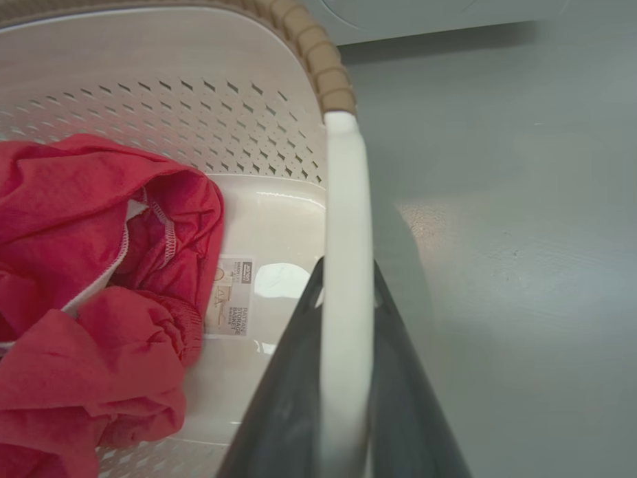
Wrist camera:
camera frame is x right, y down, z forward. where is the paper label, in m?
(-0.092, 0.041, 0.237)
